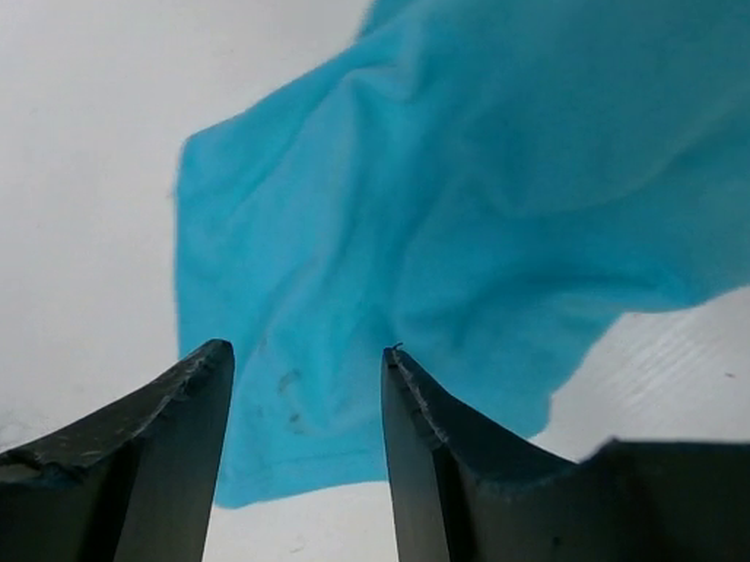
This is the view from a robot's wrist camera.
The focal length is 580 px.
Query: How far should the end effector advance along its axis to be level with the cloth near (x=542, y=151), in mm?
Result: 136 millimeters.
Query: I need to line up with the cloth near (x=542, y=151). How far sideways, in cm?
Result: 10.3 centimeters right.
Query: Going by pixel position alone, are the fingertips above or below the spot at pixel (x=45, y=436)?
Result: Above.
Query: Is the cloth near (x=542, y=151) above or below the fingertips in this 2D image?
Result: Above.
